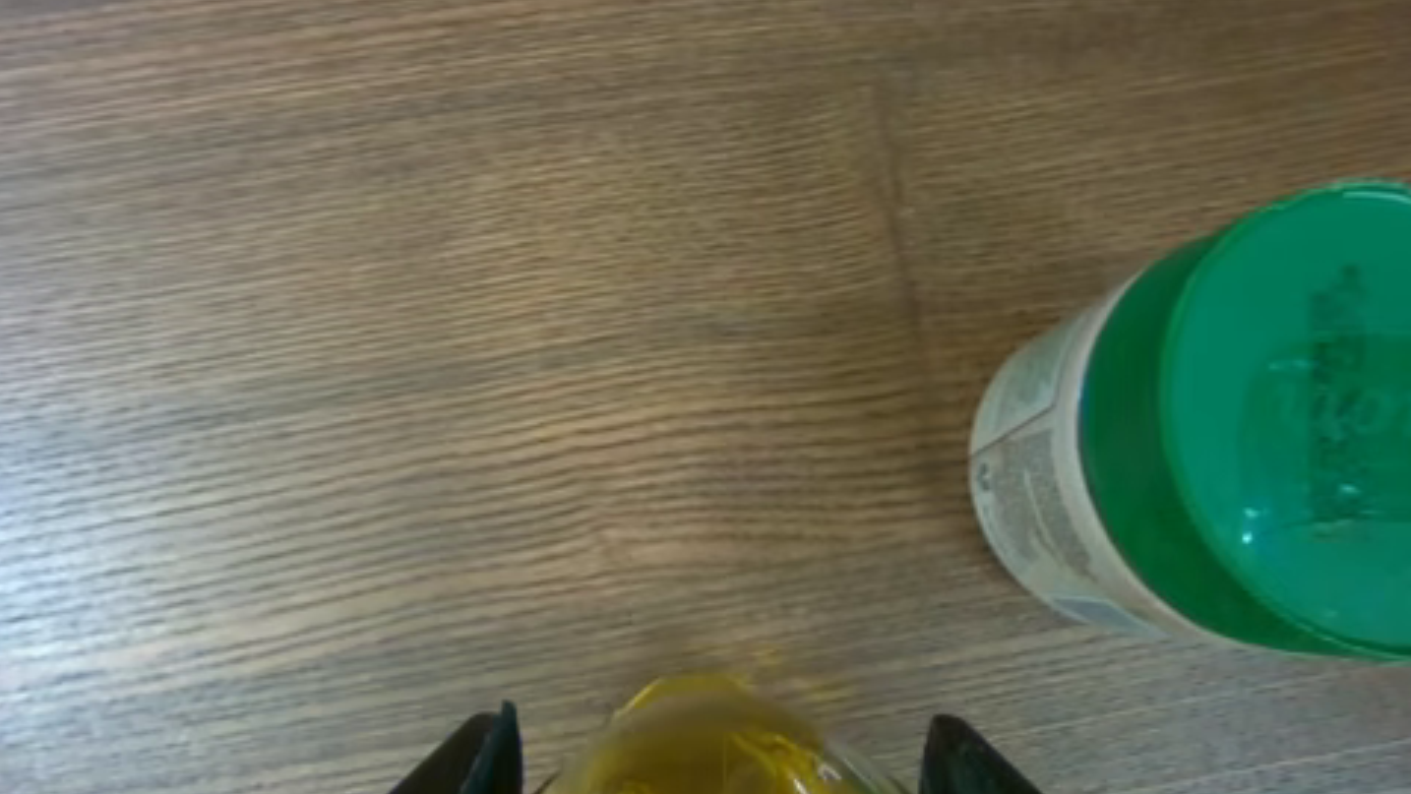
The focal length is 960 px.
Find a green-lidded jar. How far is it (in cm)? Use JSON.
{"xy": [1297, 447], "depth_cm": 12.6}
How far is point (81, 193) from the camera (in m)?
0.208
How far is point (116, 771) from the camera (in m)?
0.190
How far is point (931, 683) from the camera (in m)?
0.201
